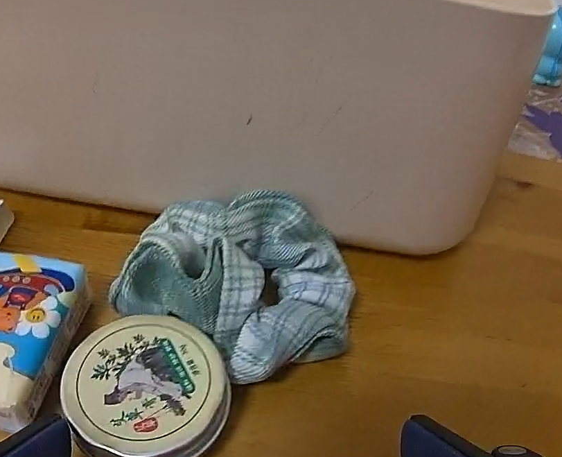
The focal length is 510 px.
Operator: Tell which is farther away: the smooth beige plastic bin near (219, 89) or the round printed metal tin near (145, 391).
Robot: The smooth beige plastic bin.
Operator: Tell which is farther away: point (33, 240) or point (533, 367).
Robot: Point (33, 240).
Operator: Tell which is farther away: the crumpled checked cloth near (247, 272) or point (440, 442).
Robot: The crumpled checked cloth near (247, 272).
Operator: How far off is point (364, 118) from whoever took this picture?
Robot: 6.7in.
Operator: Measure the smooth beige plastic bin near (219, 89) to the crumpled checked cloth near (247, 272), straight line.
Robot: 2.5in.
